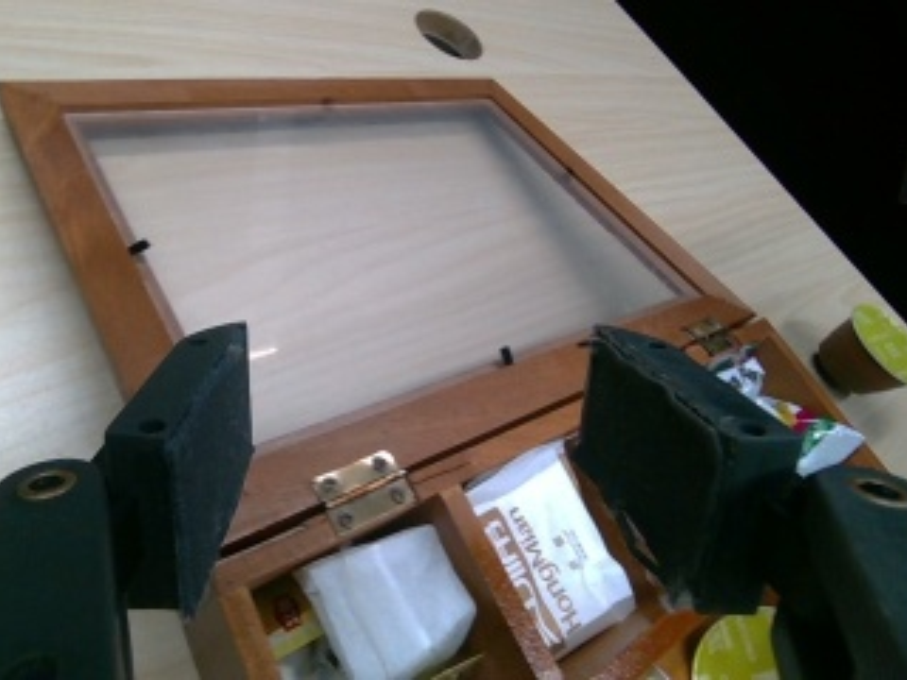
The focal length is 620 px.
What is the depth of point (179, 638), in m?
0.166
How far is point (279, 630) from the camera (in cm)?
14.7
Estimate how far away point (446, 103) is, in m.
0.327
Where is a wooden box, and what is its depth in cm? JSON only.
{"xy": [372, 216], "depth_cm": 28.3}
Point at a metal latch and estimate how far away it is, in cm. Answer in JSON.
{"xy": [364, 491], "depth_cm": 15.5}
